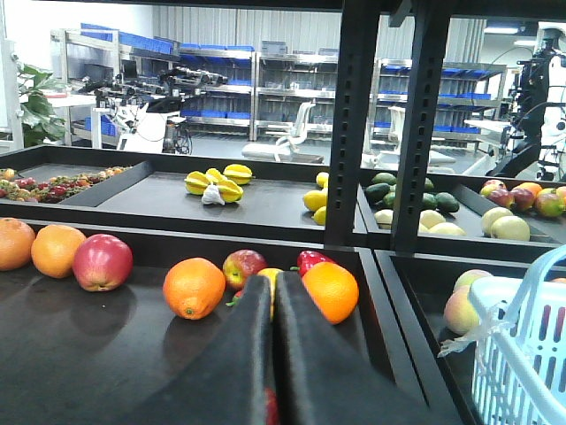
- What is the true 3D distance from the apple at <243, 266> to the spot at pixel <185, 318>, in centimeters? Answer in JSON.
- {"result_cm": 12.8}
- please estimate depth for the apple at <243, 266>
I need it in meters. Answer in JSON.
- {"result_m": 0.750}
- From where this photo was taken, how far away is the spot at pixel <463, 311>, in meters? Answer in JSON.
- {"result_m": 0.663}
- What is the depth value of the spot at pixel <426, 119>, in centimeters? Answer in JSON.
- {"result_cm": 76.9}
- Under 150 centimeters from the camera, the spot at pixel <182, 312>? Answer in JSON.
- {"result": true}
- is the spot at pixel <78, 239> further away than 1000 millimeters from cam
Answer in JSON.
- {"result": false}
